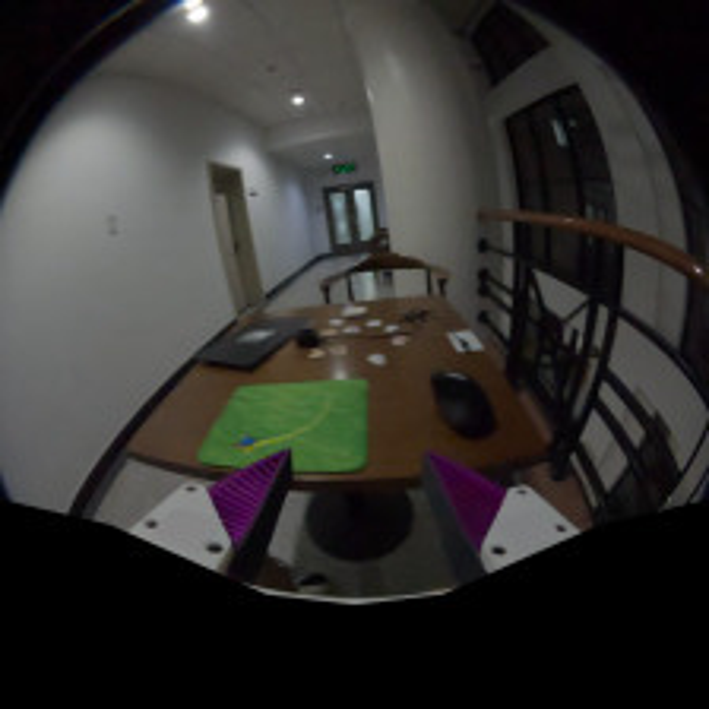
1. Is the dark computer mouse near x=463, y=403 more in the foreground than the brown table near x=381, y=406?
Yep.
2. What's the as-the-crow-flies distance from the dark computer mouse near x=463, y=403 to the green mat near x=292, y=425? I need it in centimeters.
24.7 centimeters.
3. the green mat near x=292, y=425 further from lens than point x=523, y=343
Nope.
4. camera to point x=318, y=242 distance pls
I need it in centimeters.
650.6 centimeters.
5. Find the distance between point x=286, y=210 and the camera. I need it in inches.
181.8 inches.
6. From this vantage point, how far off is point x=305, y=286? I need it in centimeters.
437.7 centimeters.
